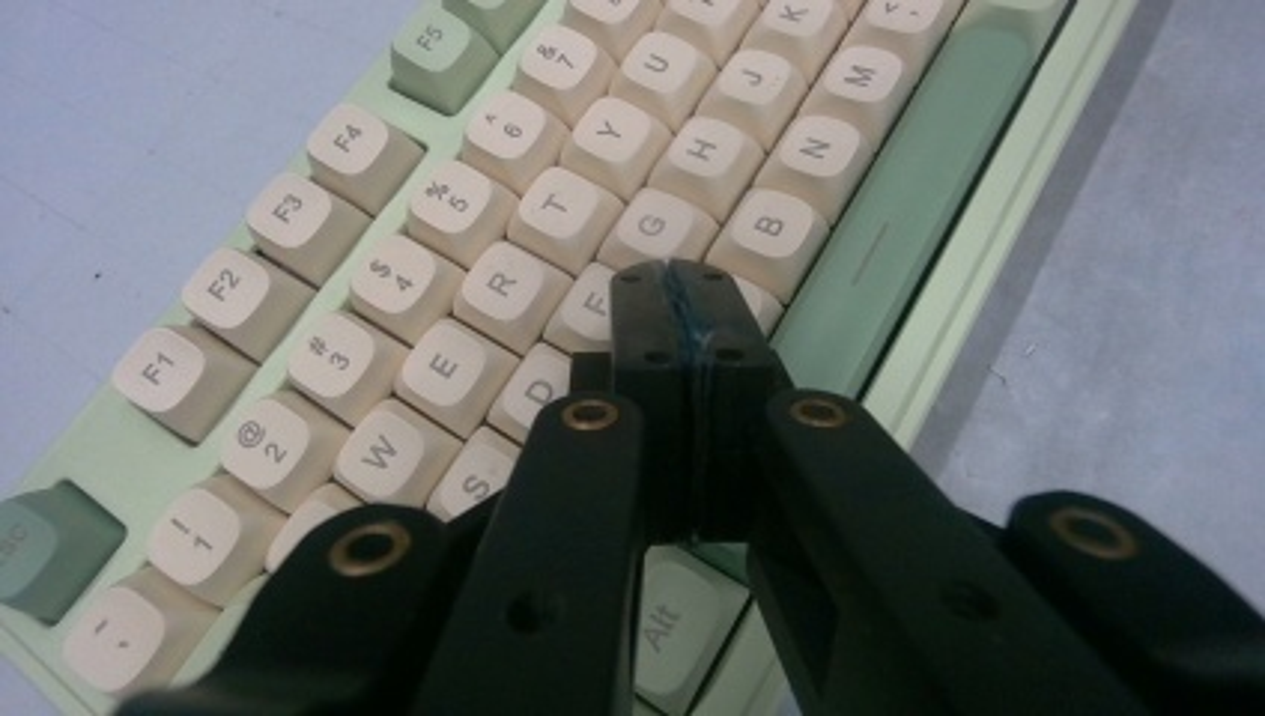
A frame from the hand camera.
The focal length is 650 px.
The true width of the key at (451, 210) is 1.7 centimetres.
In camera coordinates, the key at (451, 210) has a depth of 12.5 centimetres.
